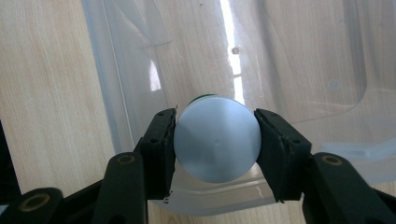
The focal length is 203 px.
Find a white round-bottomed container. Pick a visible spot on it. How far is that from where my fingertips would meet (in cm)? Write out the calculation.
Where the fingertips would meet: pixel (213, 127), depth ≈ 11.2 cm
White round-bottomed container: pixel (216, 145), depth ≈ 8.9 cm
Forward = object depth − fingertip depth = 8.9 − 11.2 = -2.3 cm
Right of the fingertips ≈ -0.1 cm
Down from the fingertips ≈ 0.6 cm
Distance = √(forward² + right² + down²) = √((-2.3)² + (-0.1)² + 0.6²) = 2.4 cm
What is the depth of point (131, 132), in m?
0.182
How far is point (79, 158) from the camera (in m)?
0.184
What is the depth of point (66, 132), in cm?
18.2
